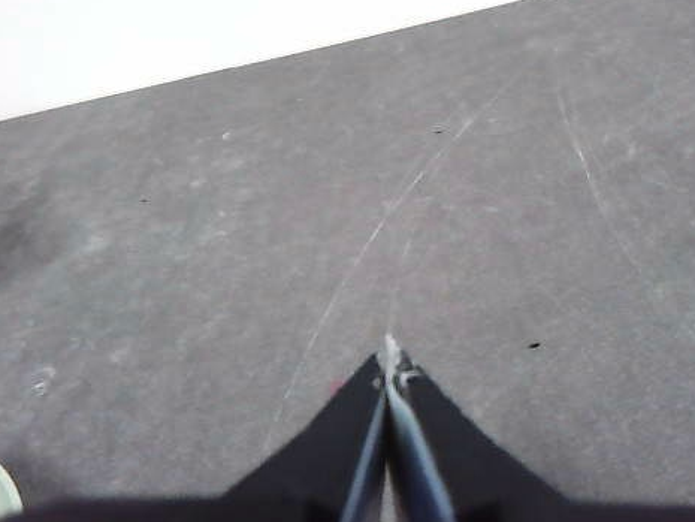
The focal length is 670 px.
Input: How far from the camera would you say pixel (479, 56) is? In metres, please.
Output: 0.619
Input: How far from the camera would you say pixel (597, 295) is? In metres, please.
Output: 0.317
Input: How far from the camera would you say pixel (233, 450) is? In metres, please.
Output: 0.291
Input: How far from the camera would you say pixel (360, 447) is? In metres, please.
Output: 0.092
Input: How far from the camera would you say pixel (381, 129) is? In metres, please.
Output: 0.531
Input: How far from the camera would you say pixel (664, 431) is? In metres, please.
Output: 0.249
